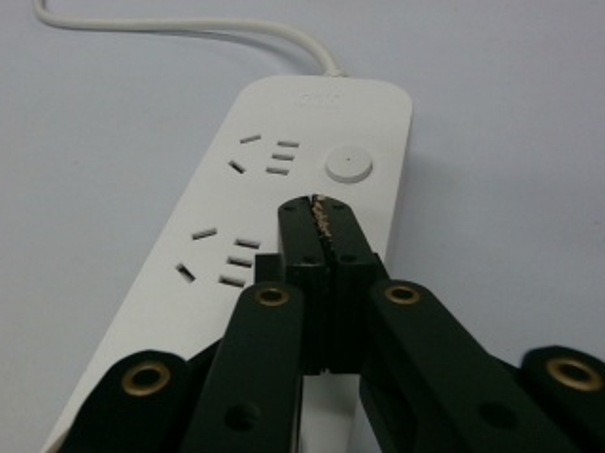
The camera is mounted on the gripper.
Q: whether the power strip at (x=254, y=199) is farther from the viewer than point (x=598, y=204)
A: no
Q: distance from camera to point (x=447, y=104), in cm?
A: 19.2 cm or so.
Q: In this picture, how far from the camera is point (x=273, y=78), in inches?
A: That's 6.5 in.
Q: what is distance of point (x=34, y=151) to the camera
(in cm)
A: 20.4 cm or so.
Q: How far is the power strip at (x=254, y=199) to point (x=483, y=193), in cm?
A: Around 8.9 cm.
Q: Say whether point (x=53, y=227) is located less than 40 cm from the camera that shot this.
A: yes
